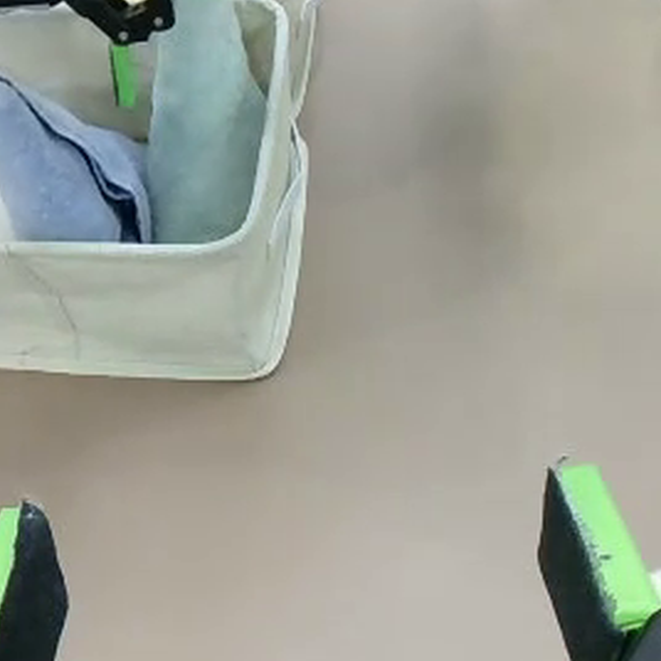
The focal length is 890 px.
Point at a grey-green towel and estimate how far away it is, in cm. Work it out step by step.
Pixel: (210, 107)
Endpoints: (155, 88), (261, 95)
Span in the image = √((261 − 155)² + (95 − 88)²) = 106 px
True span ≈ 6.5 cm
Depth = focal length × true span / span in the image = 890 × 6.5 / 106 = 54.6 cm
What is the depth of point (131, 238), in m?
0.559
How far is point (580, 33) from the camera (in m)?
0.722
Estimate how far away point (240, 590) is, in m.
0.490
